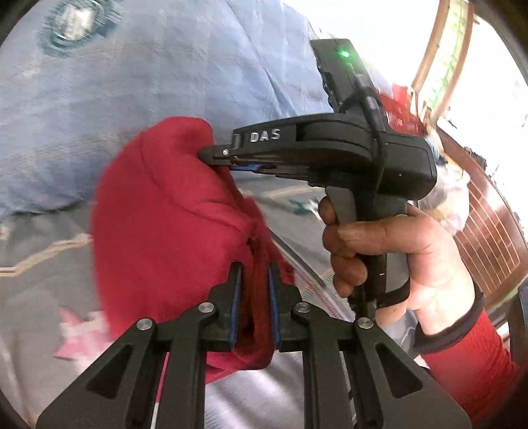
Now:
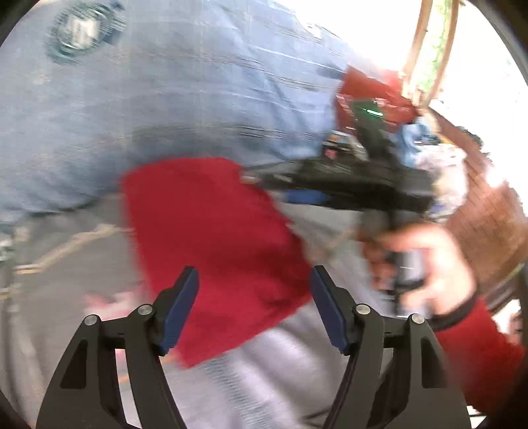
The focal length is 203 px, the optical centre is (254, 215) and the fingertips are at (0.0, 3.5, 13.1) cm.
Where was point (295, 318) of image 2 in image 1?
[279, 358]
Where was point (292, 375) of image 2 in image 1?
[267, 412]
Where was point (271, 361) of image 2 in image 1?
[246, 397]
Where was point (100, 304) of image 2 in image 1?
[73, 321]
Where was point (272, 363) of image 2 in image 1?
[247, 400]
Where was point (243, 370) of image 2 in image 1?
[216, 405]
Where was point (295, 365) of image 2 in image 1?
[271, 403]
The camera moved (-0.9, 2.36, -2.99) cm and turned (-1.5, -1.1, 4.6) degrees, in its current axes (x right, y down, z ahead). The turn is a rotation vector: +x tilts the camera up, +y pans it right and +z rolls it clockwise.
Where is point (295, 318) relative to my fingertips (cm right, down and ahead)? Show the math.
Match in image 1: (279, 358)
Lens distortion: too large to triangulate
Depth ≈ 21.4 cm
Right of the camera ≈ 4.8 cm
Down from the camera ≈ 12.2 cm
From the fingertips = (right, down, depth) - fingertips = (4.8, 12.2, 21.4) - (0.0, 3.5, 13.1) = (4.8, 8.7, 8.3) cm
If I closed now, would that point be between the fingertips? no
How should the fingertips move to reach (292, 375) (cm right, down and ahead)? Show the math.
Match in image 1: (267, 412)
Lens distortion: too large to triangulate
Depth ≈ 16.6 cm
Right of the camera ≈ 4.1 cm
Down from the camera ≈ 17.3 cm
From the fingertips = (right, down, depth) - fingertips = (4.1, 17.3, 16.6) - (0.0, 3.5, 13.1) = (4.1, 13.8, 3.5) cm
If I closed now, would that point be between the fingertips? no
